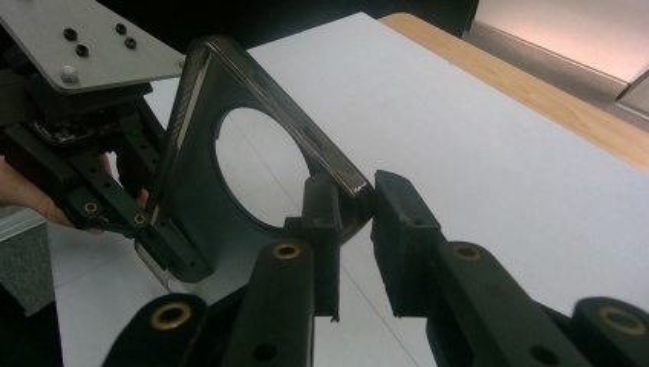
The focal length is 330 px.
Which one is closer to the lens, the spot at (267, 272) or the case at (199, 161), in this image? Answer in JSON.
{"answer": "spot at (267, 272)"}
Which one is closer to the lens, the spot at (450, 289) or the spot at (512, 29), in this image? Answer in JSON.
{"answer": "spot at (450, 289)"}
Which one is closer to the lens, the spot at (626, 268) or the spot at (588, 22), in this image? Answer in JSON.
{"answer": "spot at (626, 268)"}
Which one is closer to the lens, the spot at (230, 161) or the spot at (32, 109), in this image? Answer in JSON.
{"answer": "spot at (32, 109)"}
Quick check: how far is the case at (199, 161) from the spot at (512, 29)? (in centimeters) Answer in JSON.
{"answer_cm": 191.4}
I'd like to know the distance between the spot at (32, 109) and the spot at (450, 289). (in centimeters) Answer in JSON.
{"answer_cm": 19.1}
Taking depth into account, what's the distance between the spot at (588, 22) and the spot at (230, 161)? (in centimeters) Answer in JSON.
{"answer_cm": 169.0}
Could you tell me how far apart the spot at (267, 272) and the spot at (626, 268) really are? (in centimeters) Answer in JSON.
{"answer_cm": 32.2}
